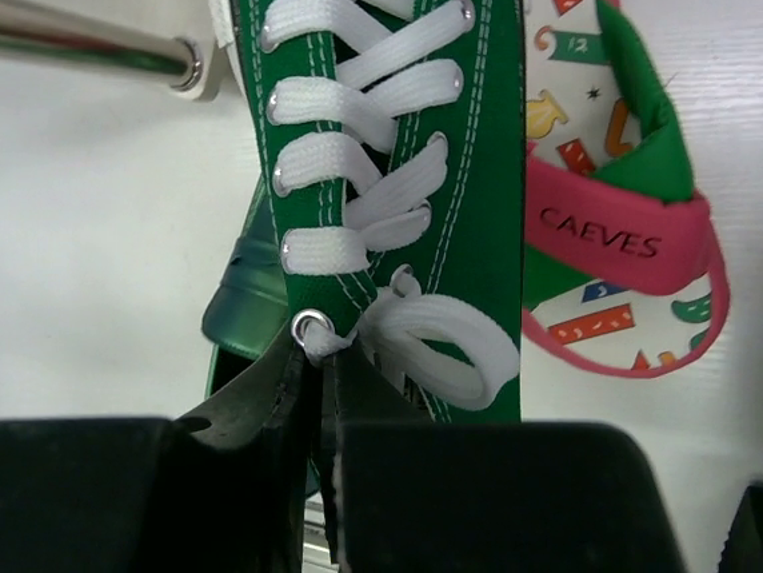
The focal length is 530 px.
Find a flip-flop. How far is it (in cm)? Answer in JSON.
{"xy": [604, 273], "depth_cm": 22.0}
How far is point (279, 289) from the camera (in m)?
0.289
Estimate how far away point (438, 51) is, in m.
0.127
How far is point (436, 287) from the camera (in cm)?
14.1
